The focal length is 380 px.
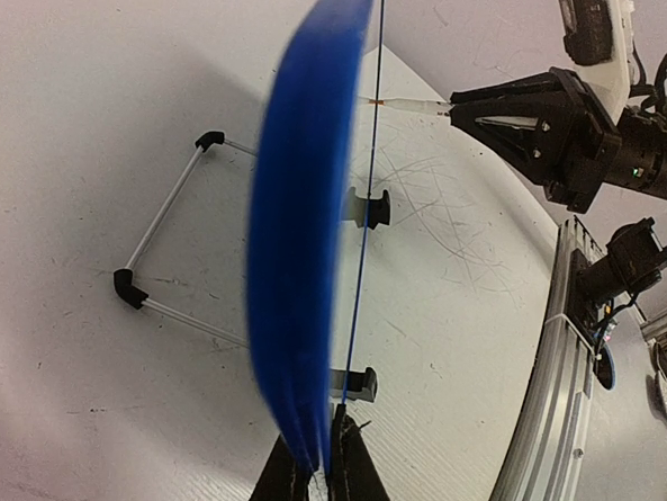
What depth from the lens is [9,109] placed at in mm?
205

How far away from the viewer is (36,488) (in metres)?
0.121

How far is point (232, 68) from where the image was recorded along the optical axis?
14.37 inches

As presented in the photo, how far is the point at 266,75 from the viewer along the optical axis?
389 millimetres

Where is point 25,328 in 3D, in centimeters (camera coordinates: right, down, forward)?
(-16.5, 4.4, 15.6)

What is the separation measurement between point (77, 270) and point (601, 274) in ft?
1.969

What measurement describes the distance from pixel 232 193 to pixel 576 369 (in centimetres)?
43.4

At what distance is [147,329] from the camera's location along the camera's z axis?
19.7 cm

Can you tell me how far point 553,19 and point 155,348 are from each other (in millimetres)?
713

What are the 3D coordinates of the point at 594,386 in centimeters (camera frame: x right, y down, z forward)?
(33.7, 17.8, 39.6)

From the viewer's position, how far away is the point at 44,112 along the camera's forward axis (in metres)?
0.223

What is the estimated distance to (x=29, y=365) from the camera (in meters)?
0.149

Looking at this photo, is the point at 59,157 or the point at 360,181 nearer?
the point at 59,157

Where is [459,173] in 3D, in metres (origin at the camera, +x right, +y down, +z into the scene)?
(0.172, -0.103, 0.495)

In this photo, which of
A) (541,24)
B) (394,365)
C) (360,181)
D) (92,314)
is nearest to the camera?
(92,314)

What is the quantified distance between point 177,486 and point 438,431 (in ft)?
0.617

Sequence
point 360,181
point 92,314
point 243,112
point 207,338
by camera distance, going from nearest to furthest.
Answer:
point 92,314 → point 207,338 → point 243,112 → point 360,181

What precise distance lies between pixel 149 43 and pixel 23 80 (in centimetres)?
14.1

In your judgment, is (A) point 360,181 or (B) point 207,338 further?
(A) point 360,181

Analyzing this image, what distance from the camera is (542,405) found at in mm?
326

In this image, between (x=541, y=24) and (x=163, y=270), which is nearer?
(x=163, y=270)

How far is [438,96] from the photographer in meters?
0.629

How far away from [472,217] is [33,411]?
46.5 cm
